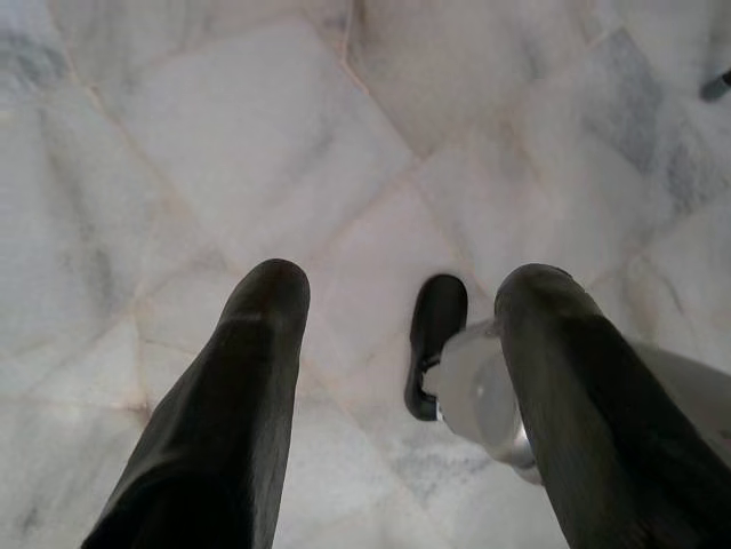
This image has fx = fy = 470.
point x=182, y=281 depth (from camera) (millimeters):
640
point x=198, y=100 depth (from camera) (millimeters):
635
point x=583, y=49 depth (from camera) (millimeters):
641
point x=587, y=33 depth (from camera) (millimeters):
641
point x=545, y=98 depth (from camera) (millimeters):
641
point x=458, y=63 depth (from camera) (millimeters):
638
